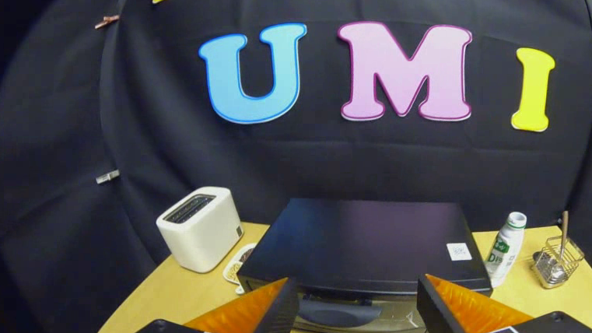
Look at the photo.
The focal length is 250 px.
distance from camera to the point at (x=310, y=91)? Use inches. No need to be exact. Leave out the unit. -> 27
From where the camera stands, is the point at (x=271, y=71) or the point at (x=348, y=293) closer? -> point at (x=348, y=293)
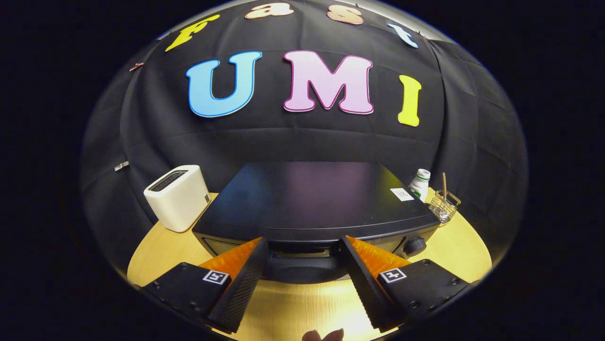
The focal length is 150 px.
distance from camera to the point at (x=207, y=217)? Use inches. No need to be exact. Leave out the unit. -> 6
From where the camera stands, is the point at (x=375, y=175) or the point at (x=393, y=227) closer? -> point at (x=393, y=227)
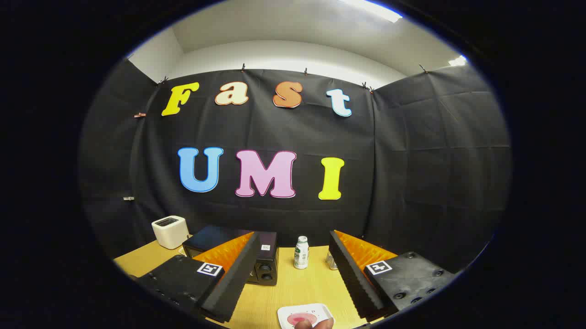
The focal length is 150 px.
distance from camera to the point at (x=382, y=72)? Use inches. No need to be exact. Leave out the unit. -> 42
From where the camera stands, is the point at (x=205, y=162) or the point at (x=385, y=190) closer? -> point at (x=205, y=162)
